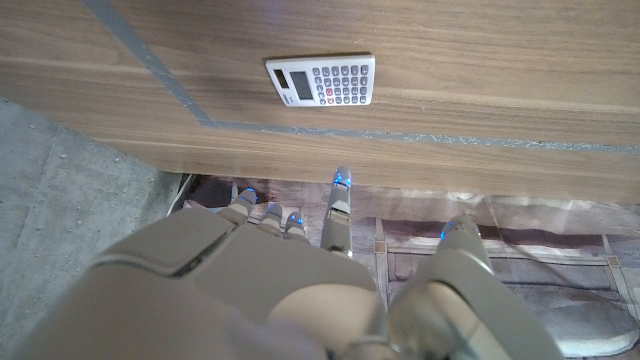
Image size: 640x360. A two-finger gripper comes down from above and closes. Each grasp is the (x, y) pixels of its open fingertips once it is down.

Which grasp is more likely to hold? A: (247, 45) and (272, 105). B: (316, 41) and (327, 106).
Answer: B

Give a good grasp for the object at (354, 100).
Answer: [[300, 36], [335, 108]]

